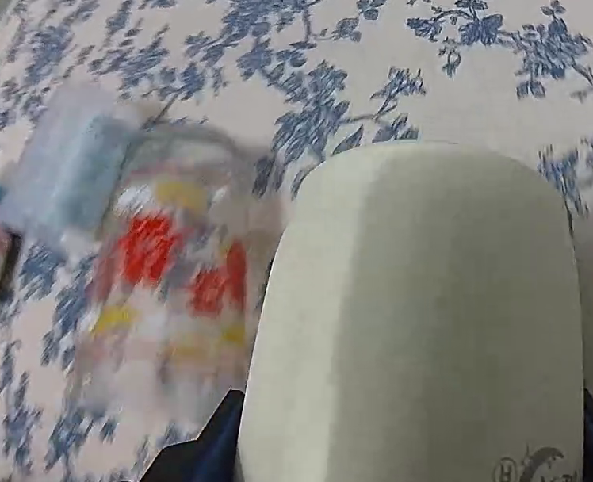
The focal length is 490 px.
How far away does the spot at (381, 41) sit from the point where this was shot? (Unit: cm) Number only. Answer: 21.7
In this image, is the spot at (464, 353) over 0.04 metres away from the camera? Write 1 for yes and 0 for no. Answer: 1
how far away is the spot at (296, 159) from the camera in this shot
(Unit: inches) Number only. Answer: 8.4
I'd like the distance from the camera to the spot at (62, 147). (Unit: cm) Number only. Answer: 22.4
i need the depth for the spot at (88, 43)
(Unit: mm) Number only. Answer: 342
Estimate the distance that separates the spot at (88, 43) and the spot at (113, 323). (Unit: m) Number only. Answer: 0.286
